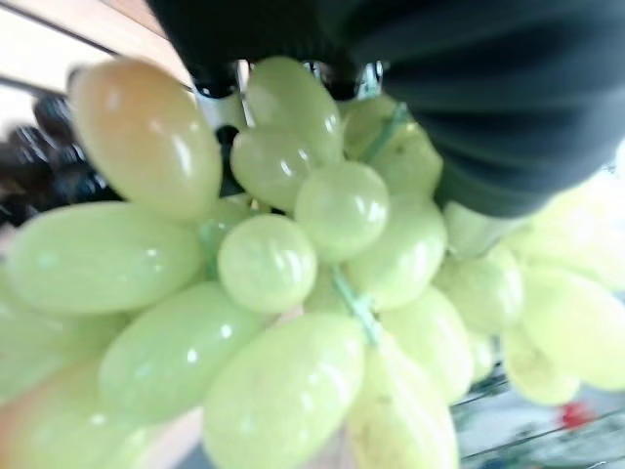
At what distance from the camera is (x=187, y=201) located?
0.07 m

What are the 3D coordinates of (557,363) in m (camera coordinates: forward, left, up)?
(0.097, -0.075, -0.036)

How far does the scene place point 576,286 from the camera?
0.307ft

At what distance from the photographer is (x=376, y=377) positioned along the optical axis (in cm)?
6.5

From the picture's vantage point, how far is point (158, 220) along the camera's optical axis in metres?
0.07

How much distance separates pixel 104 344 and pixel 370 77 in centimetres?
11.6

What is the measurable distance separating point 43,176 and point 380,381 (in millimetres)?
216

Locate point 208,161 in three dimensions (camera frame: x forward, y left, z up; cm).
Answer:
(6.8, 2.5, 2.0)

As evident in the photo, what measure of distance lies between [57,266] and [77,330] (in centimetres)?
1.6

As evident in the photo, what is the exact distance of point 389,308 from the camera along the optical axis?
0.252ft

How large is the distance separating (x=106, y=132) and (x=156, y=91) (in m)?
0.01

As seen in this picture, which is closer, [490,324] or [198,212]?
[198,212]

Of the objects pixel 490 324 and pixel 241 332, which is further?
pixel 490 324

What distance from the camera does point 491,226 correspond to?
0.281 ft

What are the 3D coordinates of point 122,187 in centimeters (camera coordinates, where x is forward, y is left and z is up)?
(6.9, 4.4, 1.5)

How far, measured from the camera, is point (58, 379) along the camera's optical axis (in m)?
0.06

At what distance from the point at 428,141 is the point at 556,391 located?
0.10 meters

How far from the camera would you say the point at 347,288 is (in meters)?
0.07

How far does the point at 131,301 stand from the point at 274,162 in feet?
0.15

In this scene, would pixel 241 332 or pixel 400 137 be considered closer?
pixel 241 332

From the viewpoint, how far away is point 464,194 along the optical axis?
0.08 m
